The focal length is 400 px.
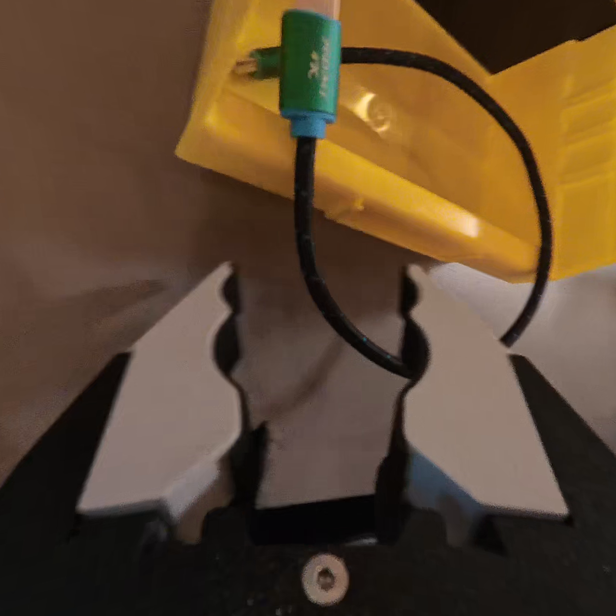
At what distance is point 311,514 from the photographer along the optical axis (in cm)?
18.8

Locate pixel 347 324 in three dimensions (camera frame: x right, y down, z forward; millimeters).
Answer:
(14, 6, 137)

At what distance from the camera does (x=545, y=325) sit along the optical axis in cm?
30.7

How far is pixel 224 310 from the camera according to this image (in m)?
0.106

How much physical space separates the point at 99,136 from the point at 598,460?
17.2cm

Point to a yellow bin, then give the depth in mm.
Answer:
(614,89), 205 mm

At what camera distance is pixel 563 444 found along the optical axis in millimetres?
70

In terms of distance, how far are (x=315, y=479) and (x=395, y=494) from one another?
0.046 meters

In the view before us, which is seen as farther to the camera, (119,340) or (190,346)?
(119,340)

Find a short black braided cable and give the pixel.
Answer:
(301, 201)

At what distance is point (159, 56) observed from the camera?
156 mm

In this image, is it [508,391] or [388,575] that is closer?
[388,575]

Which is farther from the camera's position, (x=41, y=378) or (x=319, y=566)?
(x=41, y=378)

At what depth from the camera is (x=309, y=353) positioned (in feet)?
0.624

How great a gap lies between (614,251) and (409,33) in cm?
16.3

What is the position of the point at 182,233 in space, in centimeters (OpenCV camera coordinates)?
(-5.0, -3.0, 15.9)

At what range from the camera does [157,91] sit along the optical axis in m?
0.156

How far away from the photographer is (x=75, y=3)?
0.142m
